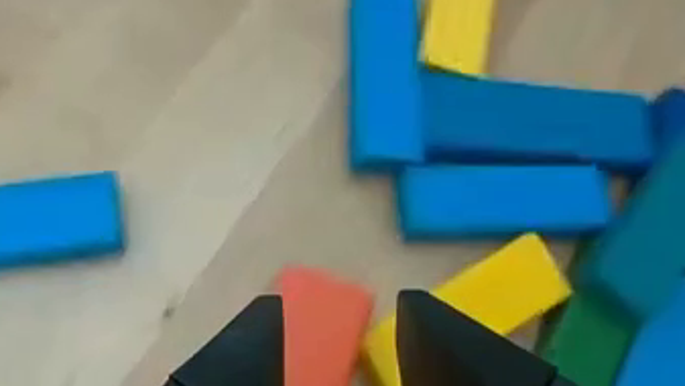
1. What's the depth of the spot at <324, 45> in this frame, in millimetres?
That's 260 millimetres.
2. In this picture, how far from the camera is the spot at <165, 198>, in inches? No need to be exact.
Close to 9 inches.
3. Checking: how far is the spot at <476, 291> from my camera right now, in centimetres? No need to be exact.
Its depth is about 23 centimetres.
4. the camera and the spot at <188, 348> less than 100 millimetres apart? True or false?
false
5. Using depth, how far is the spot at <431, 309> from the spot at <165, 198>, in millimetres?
147 millimetres
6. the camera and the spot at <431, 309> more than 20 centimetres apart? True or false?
false
